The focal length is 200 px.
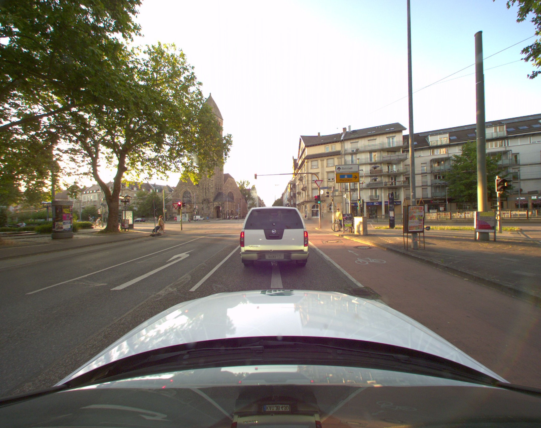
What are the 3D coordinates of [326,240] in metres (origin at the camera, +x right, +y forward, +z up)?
(2.81, 10.86, -1.47)

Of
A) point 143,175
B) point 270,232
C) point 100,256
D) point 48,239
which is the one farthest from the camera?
point 143,175

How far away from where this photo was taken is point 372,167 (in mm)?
45376

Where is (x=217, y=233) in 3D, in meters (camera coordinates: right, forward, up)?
(-4.72, 16.76, -1.68)

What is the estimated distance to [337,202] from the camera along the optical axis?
48.3 meters

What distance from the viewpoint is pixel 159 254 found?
8.19 m

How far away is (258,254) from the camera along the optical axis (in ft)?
16.8

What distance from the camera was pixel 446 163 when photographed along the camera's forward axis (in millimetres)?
42197

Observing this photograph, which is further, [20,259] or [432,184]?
[432,184]

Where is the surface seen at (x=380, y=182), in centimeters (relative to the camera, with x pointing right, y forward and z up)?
(2337, 4445, 650)

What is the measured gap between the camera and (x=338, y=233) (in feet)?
41.5

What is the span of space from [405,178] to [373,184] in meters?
8.41

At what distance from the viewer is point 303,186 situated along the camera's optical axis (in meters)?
53.8

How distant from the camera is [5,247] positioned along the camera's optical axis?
434 inches

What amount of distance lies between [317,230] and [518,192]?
48.9m

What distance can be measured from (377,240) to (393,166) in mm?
44334

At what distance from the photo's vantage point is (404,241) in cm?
836

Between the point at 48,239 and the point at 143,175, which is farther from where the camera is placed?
the point at 143,175

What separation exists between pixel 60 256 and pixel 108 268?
5.15m

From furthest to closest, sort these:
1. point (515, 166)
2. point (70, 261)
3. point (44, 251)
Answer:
point (515, 166) > point (44, 251) > point (70, 261)

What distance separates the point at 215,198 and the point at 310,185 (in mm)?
42268

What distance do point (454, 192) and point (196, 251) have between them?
49071 millimetres
